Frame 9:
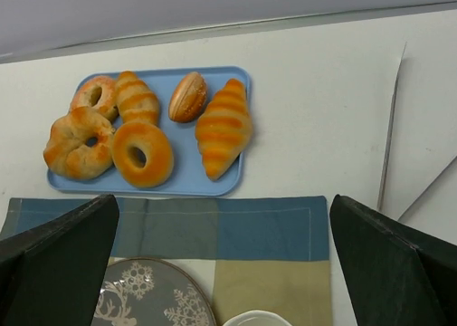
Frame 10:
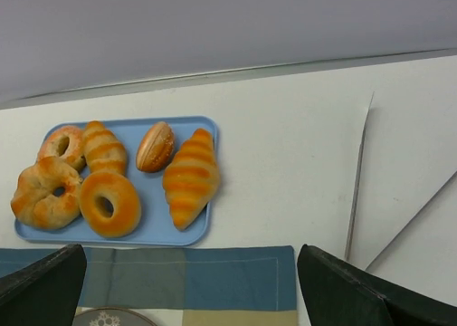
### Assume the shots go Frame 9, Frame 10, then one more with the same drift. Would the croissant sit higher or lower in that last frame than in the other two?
lower

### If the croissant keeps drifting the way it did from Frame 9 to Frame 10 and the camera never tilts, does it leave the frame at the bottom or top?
bottom

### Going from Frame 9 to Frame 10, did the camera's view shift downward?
no

